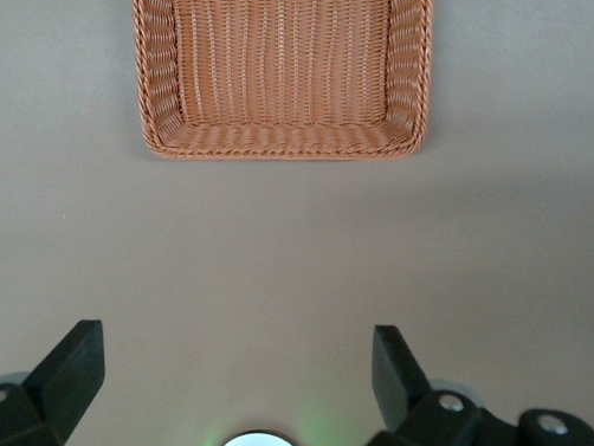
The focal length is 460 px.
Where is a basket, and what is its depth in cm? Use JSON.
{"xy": [281, 50], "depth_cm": 58.9}
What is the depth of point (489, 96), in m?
0.596
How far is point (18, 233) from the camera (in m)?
0.657
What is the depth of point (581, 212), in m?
0.621
